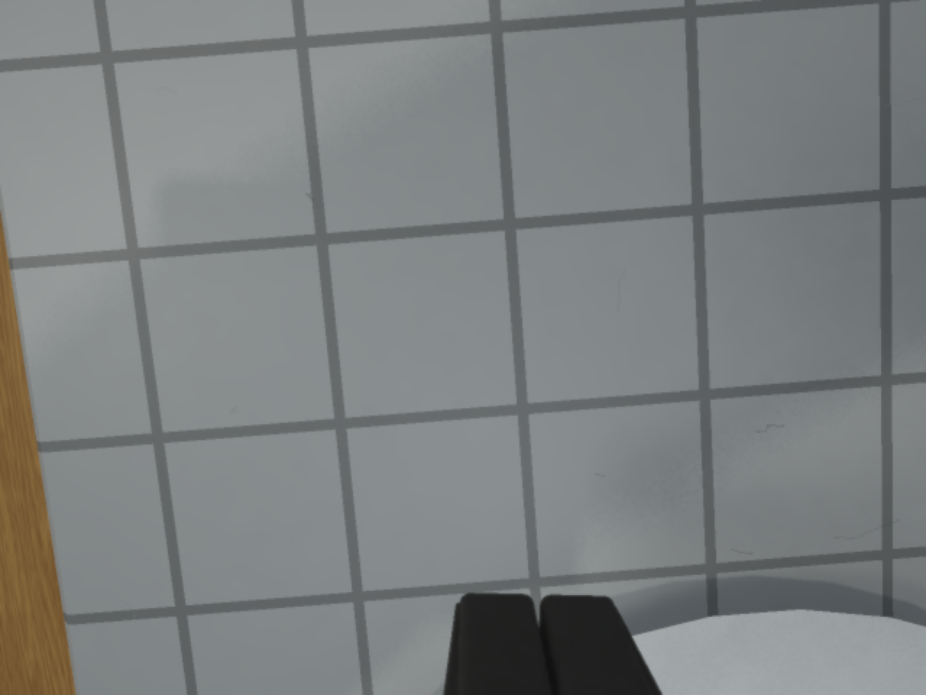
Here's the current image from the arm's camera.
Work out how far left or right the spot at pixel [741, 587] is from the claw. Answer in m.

Right: 0.052 m

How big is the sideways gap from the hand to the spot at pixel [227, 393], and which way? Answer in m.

Left: 0.059 m

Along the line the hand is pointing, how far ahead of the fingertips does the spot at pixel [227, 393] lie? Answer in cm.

6.4 cm

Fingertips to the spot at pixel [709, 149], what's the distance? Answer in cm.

10.8 cm

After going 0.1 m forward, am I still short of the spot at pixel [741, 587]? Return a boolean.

False

